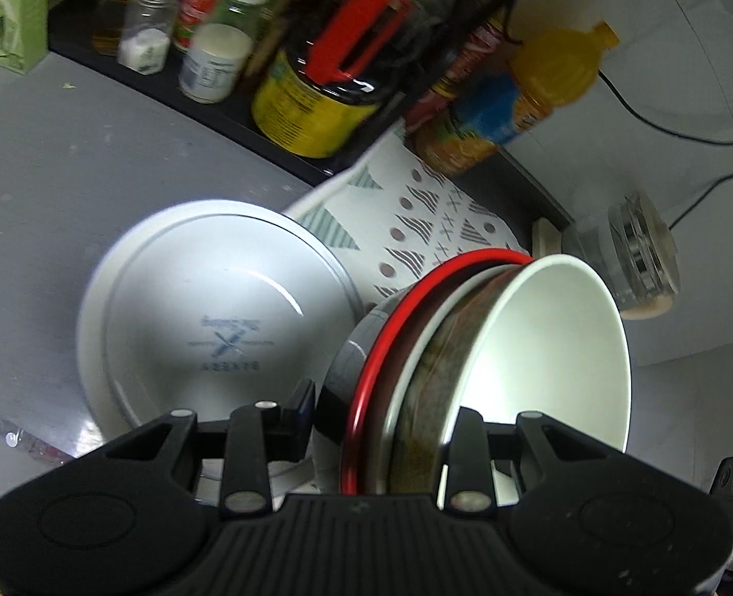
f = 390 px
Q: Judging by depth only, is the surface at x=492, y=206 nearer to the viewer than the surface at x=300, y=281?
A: No
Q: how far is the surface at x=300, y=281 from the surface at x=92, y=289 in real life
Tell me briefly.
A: Estimated: 147 millimeters.
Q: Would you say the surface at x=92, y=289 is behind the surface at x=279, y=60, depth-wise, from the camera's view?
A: No
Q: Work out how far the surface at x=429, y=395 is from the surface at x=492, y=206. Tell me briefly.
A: Straight line: 446 millimeters.
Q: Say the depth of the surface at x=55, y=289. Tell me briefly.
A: 206 millimeters.
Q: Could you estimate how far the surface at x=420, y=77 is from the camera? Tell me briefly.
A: Close to 231 millimeters.
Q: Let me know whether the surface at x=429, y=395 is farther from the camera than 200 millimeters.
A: No
